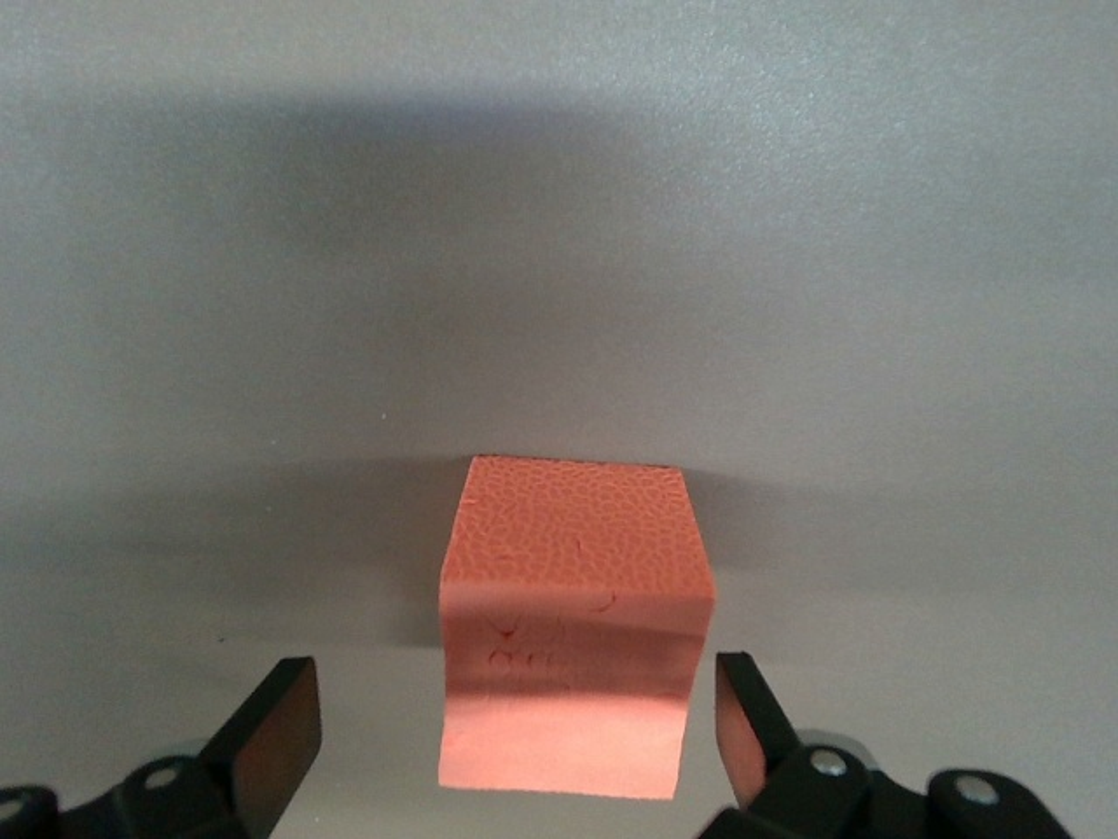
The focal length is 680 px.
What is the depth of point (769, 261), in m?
0.17
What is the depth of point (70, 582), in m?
0.21
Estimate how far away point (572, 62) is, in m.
0.15
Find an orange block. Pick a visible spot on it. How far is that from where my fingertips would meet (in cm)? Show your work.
Where the fingertips would meet: at (518, 668), depth: about 16.4 cm
Orange block: at (577, 586), depth: about 13.9 cm
Ahead = object depth - fingertip depth = 13.9 - 16.4 = -2.5 cm
Right of the fingertips: about 1.4 cm
Down from the fingertips: about -2.6 cm
Total distance = sqrt(ahead^2 + right^2 + down^2) = sqrt((-2.5)^2 + 1.4^2 + (-2.6)^2) = 3.9 cm
